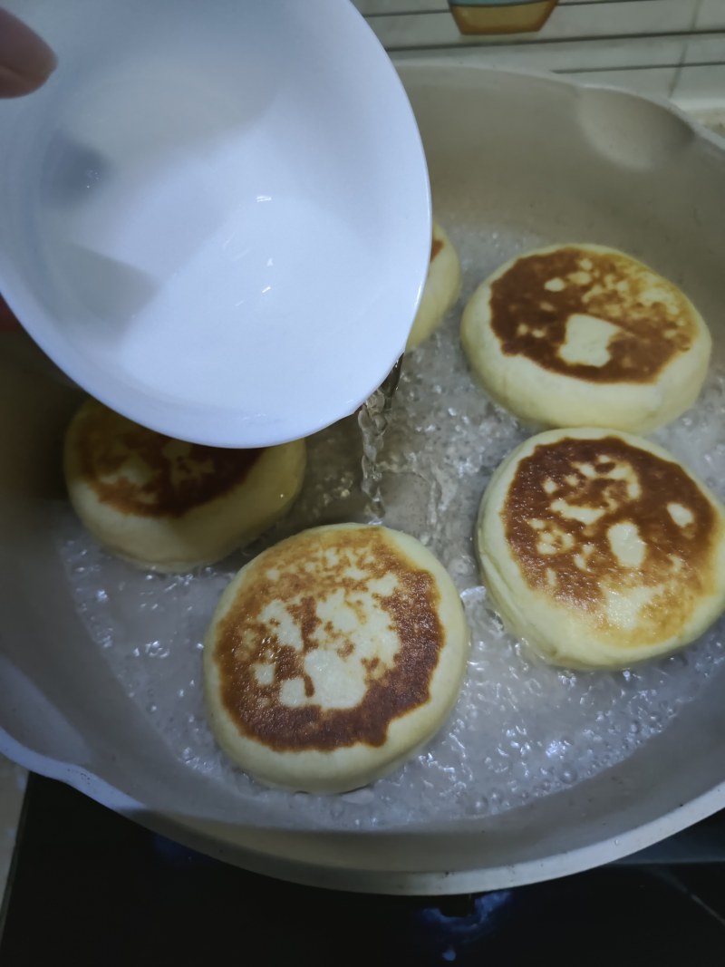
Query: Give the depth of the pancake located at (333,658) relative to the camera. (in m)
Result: 0.289
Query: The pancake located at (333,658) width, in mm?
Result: 83
